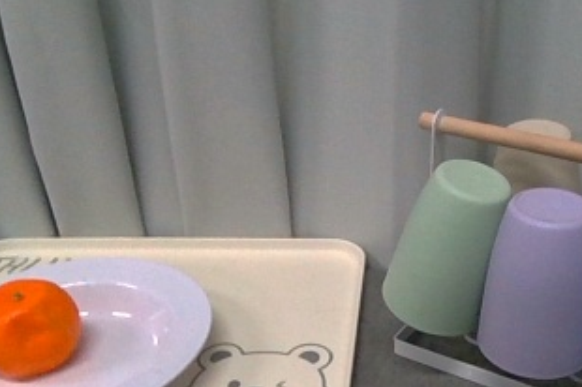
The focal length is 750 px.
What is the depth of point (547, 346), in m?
0.47
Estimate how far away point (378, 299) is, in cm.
67.4
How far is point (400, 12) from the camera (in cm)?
58.2
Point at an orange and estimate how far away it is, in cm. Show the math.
Position in the image: (25, 324)
Opposite edges: (24, 278), (24, 378)
Size in pixels = 378 - 278 = 100 px
Real size ≈ 7.5 cm
Distance = focal length × real size / size in pixels = 750 × 7.5 / 100 = 56.2 cm
